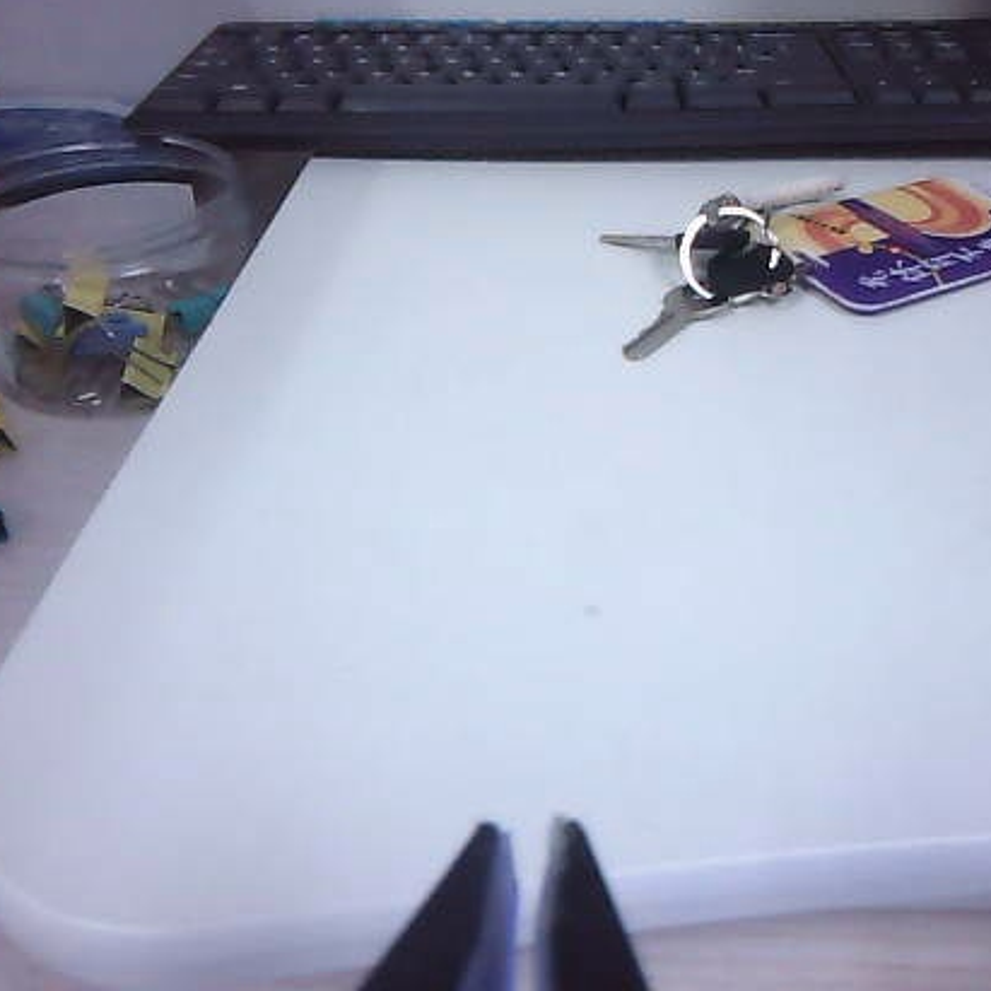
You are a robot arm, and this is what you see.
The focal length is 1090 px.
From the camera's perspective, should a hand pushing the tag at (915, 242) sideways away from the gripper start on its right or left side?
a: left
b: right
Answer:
a
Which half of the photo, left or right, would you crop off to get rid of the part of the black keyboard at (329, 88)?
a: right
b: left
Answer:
b
